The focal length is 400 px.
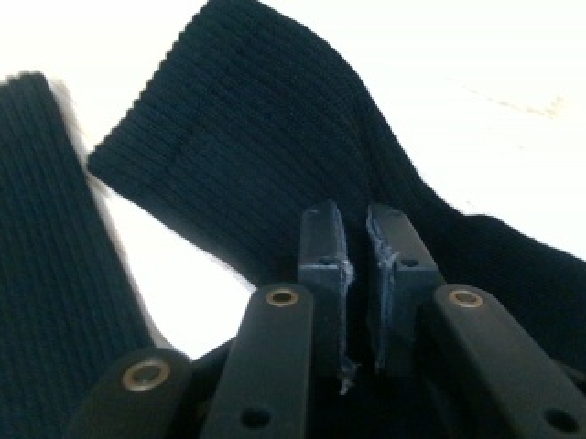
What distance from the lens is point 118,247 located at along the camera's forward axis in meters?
0.107

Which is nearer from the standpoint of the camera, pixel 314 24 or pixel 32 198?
pixel 32 198

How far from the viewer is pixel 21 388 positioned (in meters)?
0.091

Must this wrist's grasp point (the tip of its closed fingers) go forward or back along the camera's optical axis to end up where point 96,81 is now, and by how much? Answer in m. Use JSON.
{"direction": "forward", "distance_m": 0.018}

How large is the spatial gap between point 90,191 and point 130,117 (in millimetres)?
21

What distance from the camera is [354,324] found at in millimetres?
87

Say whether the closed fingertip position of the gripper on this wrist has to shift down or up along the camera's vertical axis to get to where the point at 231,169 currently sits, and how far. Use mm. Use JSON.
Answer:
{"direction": "up", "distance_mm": 18}

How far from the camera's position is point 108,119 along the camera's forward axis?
127 millimetres

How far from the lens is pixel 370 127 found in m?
0.097

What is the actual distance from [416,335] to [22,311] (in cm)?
8.8

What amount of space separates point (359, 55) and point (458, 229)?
6.5cm

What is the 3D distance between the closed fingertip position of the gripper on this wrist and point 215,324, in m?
0.042

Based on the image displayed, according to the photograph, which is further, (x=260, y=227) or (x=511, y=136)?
(x=511, y=136)

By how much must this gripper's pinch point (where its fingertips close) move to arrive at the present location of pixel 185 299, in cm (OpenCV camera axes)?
(-4.4, 1.6, 0.3)

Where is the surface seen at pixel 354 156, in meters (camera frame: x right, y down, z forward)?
(0.015, -0.015, 0.094)

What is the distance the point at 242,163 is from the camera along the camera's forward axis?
9.6 centimetres

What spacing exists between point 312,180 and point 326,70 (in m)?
0.028

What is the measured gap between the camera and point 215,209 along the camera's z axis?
0.095 m

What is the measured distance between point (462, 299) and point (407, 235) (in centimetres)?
1.8

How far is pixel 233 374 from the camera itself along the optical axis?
0.054 m

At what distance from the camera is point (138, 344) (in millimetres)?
91

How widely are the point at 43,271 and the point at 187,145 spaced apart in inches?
1.76

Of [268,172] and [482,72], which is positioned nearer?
[268,172]

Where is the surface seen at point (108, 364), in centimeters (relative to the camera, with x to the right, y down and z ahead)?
(-4.1, 3.3, 9.0)

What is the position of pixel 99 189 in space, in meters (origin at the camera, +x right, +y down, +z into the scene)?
(-0.048, -0.007, 0.100)
